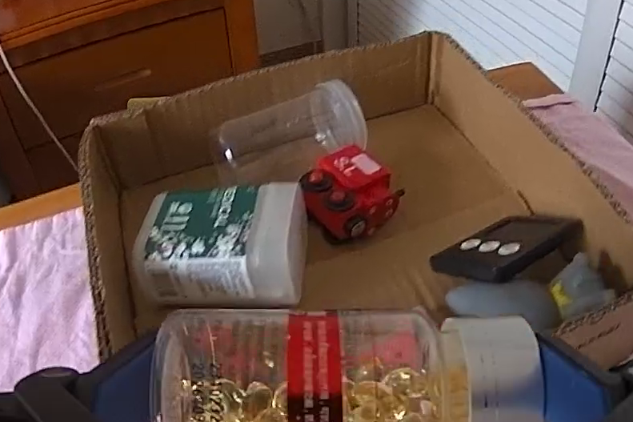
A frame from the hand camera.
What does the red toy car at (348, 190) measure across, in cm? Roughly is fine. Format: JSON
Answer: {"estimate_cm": 5}
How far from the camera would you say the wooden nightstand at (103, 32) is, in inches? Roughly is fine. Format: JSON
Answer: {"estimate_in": 32}
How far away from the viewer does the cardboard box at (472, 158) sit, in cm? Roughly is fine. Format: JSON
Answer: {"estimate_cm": 40}
